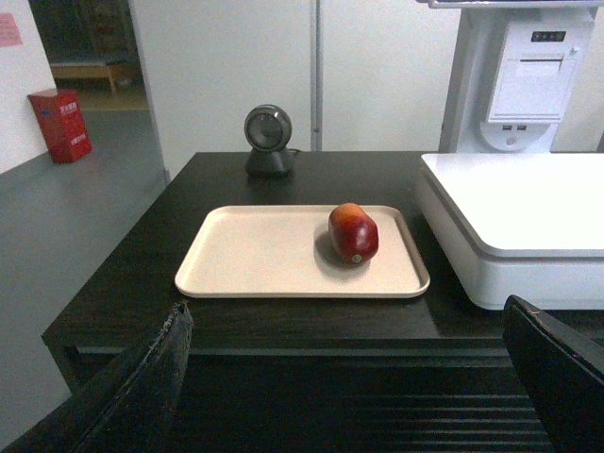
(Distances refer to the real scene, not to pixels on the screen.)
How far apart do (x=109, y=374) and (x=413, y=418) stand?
1.405 ft

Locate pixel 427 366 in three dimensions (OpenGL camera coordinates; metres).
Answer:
(0.119, -0.136, -0.389)

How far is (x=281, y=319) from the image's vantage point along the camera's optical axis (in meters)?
0.41

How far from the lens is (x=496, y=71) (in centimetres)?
57.4

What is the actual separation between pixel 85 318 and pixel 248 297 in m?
0.18

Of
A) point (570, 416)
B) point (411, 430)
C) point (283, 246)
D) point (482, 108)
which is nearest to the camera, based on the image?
point (570, 416)

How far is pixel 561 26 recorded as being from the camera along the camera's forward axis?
54.7cm

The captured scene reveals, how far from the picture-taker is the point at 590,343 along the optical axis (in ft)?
0.26

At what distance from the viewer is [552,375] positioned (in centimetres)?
8.1

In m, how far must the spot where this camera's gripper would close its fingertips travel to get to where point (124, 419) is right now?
0.05

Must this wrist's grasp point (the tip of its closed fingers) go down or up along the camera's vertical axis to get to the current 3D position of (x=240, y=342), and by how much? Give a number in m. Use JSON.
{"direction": "down", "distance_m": 0.086}

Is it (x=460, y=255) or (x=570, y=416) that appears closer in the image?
(x=570, y=416)

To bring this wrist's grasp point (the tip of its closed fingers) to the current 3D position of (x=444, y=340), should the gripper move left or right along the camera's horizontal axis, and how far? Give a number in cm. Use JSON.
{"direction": "right", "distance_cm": 12.3}

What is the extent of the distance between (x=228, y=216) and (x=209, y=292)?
0.20 metres

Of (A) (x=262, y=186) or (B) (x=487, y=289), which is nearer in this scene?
(B) (x=487, y=289)

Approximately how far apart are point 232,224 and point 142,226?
0.14 metres

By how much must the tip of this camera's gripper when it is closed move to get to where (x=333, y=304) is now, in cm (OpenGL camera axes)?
(1.5, -5.6, -32.7)

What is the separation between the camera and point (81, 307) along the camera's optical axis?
42.4 cm

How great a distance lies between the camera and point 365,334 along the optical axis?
1.269ft

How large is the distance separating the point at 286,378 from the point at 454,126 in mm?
521

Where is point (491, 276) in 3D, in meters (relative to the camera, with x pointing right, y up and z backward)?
(0.176, -0.042, -0.373)

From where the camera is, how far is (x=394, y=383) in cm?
39.8

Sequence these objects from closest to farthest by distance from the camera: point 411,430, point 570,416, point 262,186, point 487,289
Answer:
point 570,416 → point 487,289 → point 411,430 → point 262,186

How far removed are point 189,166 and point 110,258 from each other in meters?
0.35

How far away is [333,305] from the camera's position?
425 mm

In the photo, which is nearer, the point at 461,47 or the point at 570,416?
the point at 570,416

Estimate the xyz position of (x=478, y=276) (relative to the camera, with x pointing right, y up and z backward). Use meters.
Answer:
(0.168, -0.043, -0.383)
